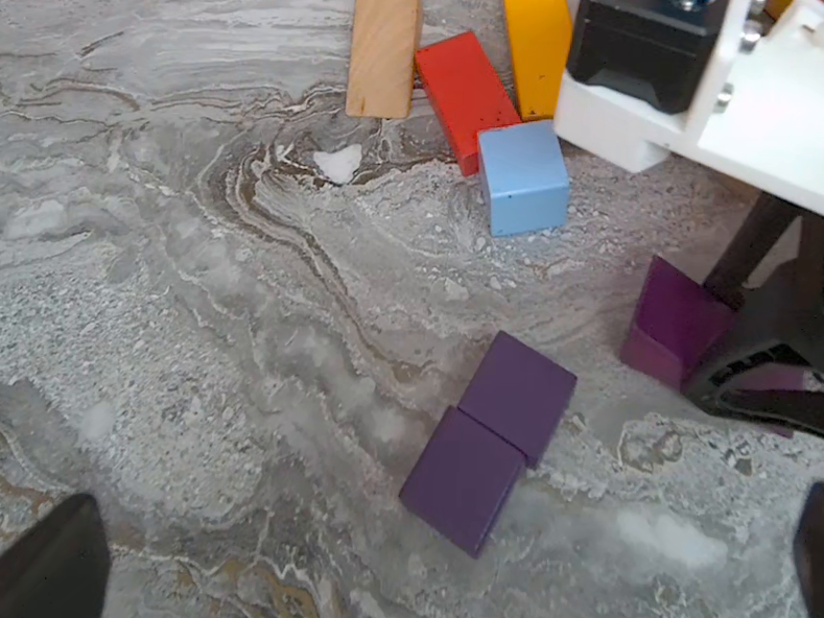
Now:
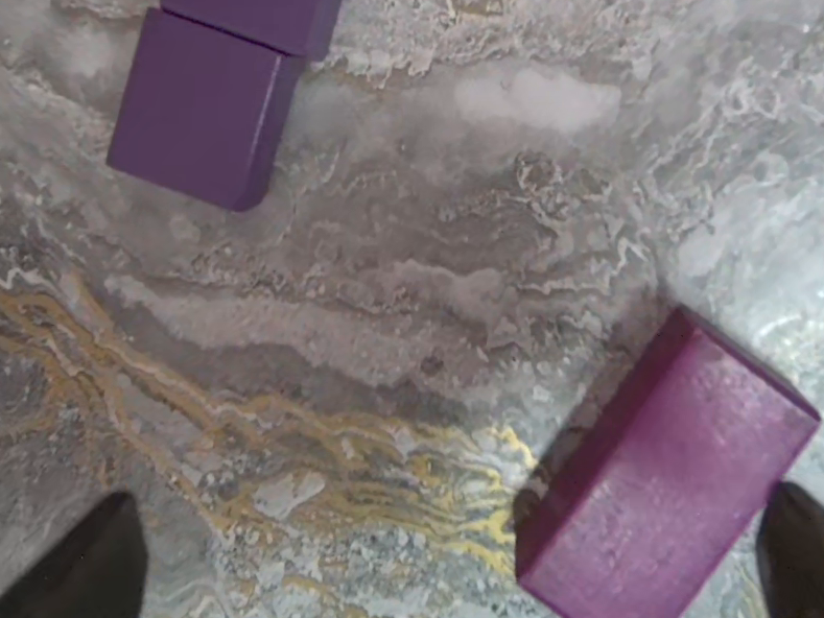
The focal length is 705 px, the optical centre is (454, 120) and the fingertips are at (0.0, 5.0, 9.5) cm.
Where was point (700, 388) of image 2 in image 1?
out of view
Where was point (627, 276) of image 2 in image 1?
out of view
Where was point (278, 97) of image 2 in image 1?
[511, 486]
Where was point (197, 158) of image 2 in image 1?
[459, 510]
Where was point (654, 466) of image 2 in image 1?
out of view
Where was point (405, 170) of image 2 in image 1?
[577, 565]
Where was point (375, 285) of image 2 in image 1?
out of view
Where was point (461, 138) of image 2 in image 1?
[618, 551]
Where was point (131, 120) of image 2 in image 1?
[421, 473]
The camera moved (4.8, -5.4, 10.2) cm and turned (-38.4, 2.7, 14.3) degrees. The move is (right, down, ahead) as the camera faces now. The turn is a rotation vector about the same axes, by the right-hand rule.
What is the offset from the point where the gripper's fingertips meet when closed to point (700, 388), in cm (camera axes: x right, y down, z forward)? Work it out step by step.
Same point in image 1: out of view, so can't triangulate
Estimated depth ~ 13.1 cm
Right of the camera ~ 4.6 cm
Down from the camera ~ 4.7 cm
From the fingertips = (right, down, depth) - fingertips = (4.6, 4.7, 13.1) - (0.0, 5.0, 9.5) = (4.6, -0.3, 3.6) cm
If I closed now, would that point be between the fingertips? no
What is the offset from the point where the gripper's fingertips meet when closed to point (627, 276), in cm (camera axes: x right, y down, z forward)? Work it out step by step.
Same point in image 1: out of view, so can't triangulate
Estimated depth ~ 14.5 cm
Right of the camera ~ 3.6 cm
Down from the camera ~ 3.0 cm
From the fingertips = (right, down, depth) - fingertips = (3.6, 3.0, 14.5) - (0.0, 5.0, 9.5) = (3.6, -2.0, 5.0) cm
If I closed now, would that point be between the fingertips? no
